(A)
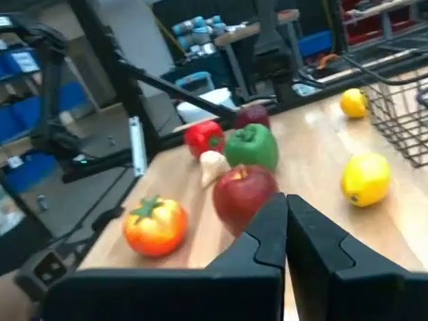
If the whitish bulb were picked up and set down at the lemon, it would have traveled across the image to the right.
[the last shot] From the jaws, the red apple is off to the left as seen in the photo.
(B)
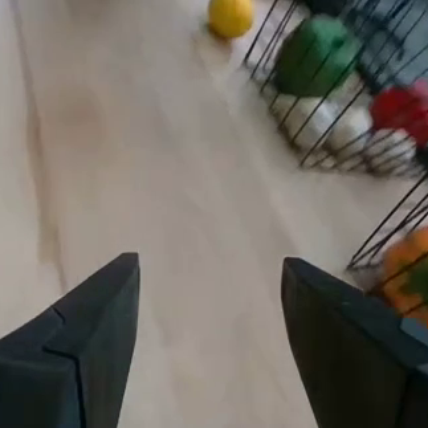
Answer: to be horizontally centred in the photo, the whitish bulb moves left.
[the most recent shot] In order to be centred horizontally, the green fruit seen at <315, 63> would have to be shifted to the left.
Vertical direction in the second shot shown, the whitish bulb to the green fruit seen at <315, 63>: up.
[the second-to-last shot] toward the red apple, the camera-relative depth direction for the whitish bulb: closer
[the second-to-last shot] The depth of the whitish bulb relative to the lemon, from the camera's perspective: farther.
